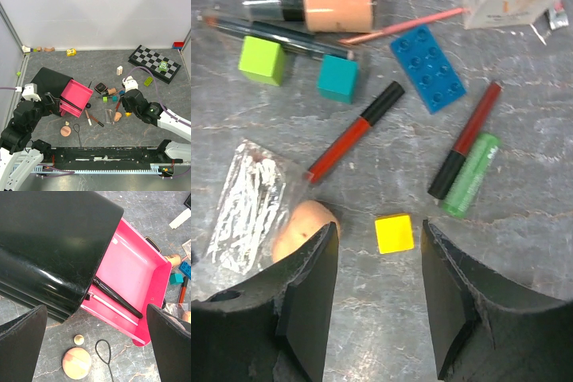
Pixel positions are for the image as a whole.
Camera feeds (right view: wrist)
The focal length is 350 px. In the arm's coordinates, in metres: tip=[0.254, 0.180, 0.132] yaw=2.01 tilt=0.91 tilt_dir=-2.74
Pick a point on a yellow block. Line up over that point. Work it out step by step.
Yellow block: at (394, 233)
Spot straight below the gripper: (373, 216)
Error right in the image ~ 0.015 m
Error up in the image ~ -0.011 m
Image right, in the arm's axes = (cos(yaw), sin(yaw)) = (cos(2.01), sin(2.01)) = (-0.425, 0.905)
Image up, in the arm's axes = (-sin(yaw), cos(yaw)) = (-0.905, -0.425)
Move = error right * image right + error up * image up = 0.015 * (-0.425, 0.905) + (-0.011) * (-0.905, -0.425) = (0.004, 0.018) m
Goal = tip + move = (0.254, 0.180) + (0.004, 0.018) = (0.258, 0.198) m
Length of the move = sqrt(0.004**2 + 0.018**2) = 0.018 m
Already lined up (within 0.02 m)? 0.018 < 0.02, so yes
